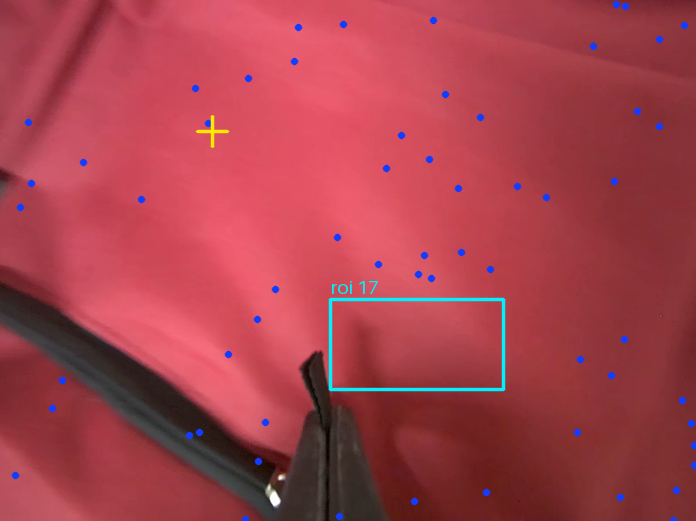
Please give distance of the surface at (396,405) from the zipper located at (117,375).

approx. 95 mm

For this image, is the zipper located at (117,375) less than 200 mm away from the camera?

yes

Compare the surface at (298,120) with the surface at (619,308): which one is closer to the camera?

the surface at (619,308)

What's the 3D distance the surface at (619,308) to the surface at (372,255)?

approx. 75 mm

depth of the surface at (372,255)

approx. 102 mm

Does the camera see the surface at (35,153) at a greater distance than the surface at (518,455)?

yes

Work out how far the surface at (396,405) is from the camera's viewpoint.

approx. 97 mm

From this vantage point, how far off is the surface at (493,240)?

approx. 101 mm

